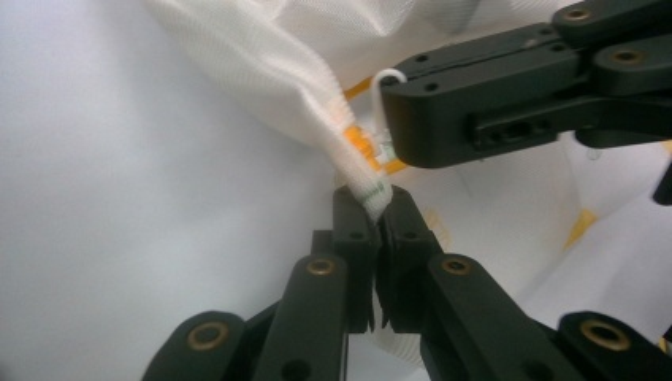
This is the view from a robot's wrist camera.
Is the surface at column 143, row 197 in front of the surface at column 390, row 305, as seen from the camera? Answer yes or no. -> no
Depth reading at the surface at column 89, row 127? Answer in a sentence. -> The photo places the surface at column 89, row 127 at a depth of 12.5 centimeters.
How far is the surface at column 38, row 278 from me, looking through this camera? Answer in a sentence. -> The distance between the lens and the surface at column 38, row 278 is 11.3 centimeters.
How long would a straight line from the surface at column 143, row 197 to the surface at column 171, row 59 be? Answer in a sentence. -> distance from the surface at column 143, row 197 to the surface at column 171, row 59 is roughly 5.7 centimeters
